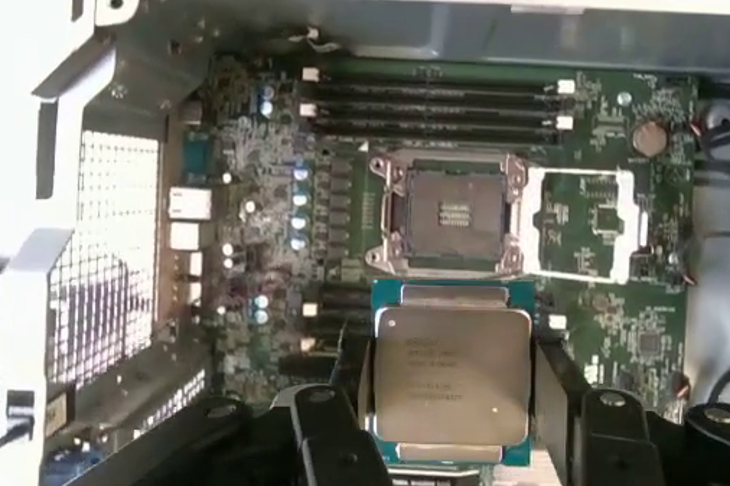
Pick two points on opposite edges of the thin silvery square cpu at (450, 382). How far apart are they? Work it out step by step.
Physical size ≈ 4.8 cm
Endpoints: (449, 460), (452, 282)
Size in pixels = √((452 − 449)² + (460 − 282)²) = 178 px
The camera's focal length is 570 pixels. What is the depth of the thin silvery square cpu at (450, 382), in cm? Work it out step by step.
Distance = focal length × physical size / size in pixels = 570 × 4.8 / 178 = 15.4 cm
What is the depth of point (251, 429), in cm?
10.4
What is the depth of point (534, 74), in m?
0.342
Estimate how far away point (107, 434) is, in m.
0.238
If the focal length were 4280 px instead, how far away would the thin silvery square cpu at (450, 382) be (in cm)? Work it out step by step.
Distance = focal length × physical size / size in pixels = 4280 × 4.8 / 178 = 115.4 cm
